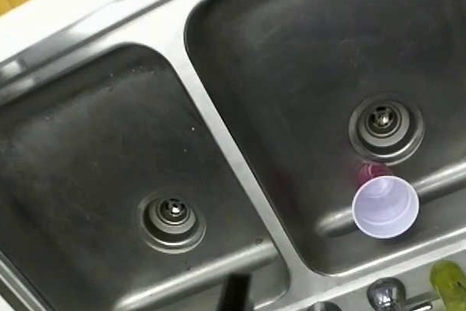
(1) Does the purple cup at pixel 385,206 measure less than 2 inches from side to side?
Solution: no
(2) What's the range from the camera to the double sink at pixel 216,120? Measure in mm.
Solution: approximately 687 millimeters
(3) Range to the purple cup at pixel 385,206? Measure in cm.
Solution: approximately 80.0 centimeters
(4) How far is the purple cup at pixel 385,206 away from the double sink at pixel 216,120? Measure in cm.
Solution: approximately 26.8 centimeters
